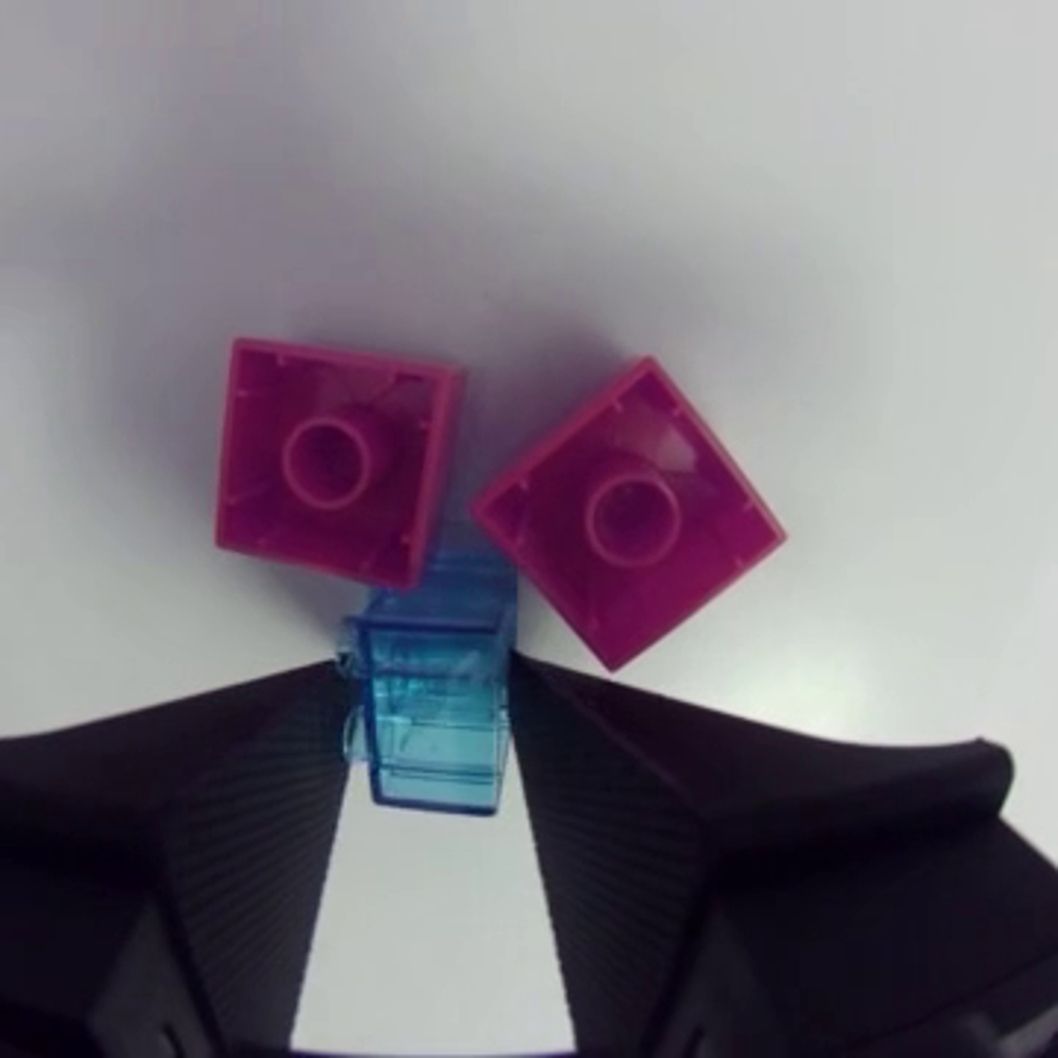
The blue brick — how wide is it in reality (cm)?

2.2 cm

